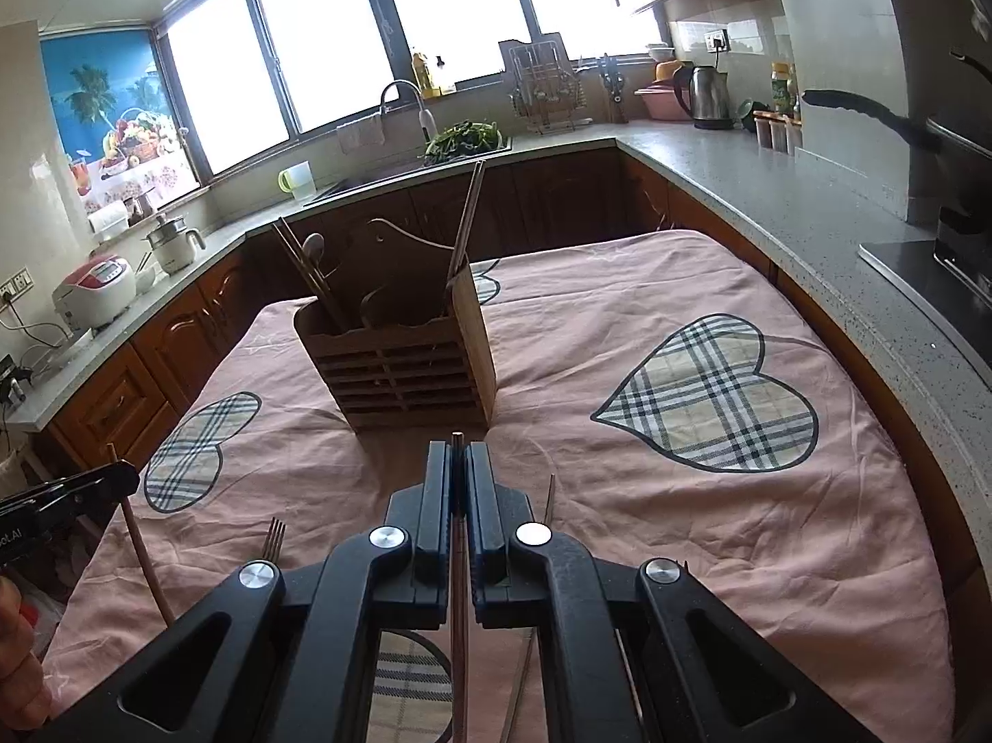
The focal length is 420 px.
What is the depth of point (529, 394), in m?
0.391
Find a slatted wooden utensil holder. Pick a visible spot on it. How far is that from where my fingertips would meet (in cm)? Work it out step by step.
Where the fingertips would meet: at (455, 460), depth ~ 12.9 cm
Slatted wooden utensil holder: at (418, 364), depth ~ 34.7 cm
Forward = object depth - fingertip depth = 34.7 - 12.9 = 21.8 cm
Right of the fingertips ~ -2.9 cm
Down from the fingertips ~ -2.0 cm
Straight-line distance = sqrt(forward**2 + right**2 + down**2) = sqrt(21.8**2 + (-2.9)**2 + (-2.0)**2) = 22.1 cm
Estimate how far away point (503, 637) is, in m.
0.209
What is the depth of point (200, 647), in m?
0.043
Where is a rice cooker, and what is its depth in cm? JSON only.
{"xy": [98, 290], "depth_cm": 97.2}
